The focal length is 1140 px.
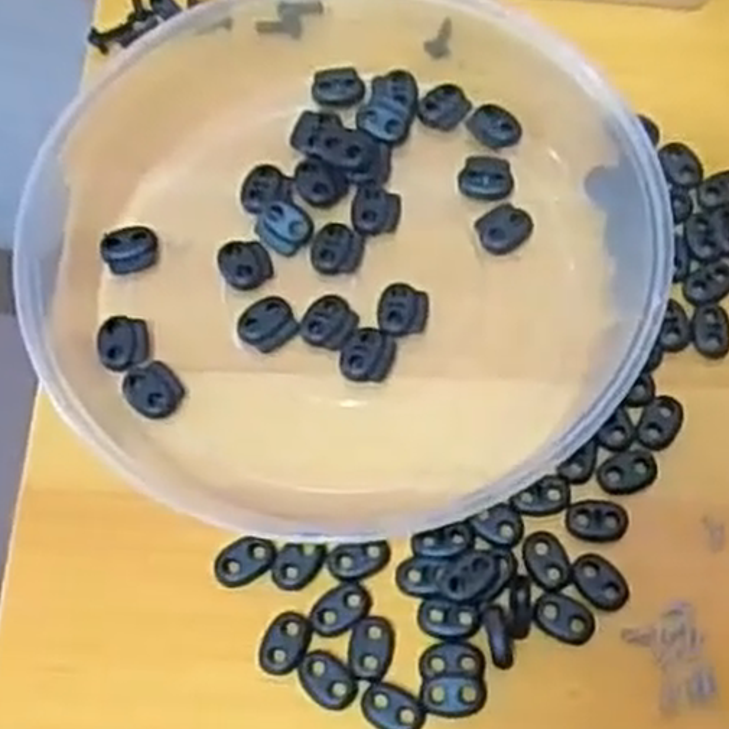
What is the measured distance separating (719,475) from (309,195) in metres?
0.19

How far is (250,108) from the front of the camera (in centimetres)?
47.9

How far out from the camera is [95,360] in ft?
1.42

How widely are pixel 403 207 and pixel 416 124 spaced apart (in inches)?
1.65

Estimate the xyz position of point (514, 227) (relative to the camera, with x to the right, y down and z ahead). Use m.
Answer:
(0.059, -0.054, 0.447)

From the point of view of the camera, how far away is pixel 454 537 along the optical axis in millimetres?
398

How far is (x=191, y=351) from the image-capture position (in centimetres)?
43.7

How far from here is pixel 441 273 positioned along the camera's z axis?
44.7cm

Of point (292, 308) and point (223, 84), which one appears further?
point (223, 84)

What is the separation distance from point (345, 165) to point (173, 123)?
74 mm

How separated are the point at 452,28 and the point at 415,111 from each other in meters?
0.05

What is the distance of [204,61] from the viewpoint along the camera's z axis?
1.615 ft

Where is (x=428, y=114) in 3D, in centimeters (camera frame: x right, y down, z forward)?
(2.7, -10.3, 47.6)

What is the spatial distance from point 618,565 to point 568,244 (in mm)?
131

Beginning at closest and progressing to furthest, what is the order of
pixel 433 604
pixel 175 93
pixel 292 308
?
pixel 433 604, pixel 292 308, pixel 175 93

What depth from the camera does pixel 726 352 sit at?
1.393ft

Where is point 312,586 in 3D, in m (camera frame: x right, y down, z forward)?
(-0.018, 0.077, 0.393)

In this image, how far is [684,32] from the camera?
0.50 m

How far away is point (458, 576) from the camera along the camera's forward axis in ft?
1.26

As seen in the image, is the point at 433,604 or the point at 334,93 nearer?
the point at 433,604

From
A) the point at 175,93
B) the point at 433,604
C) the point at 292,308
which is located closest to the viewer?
the point at 433,604

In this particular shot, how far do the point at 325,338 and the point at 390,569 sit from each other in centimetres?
9.3

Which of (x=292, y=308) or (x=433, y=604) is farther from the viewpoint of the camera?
(x=292, y=308)
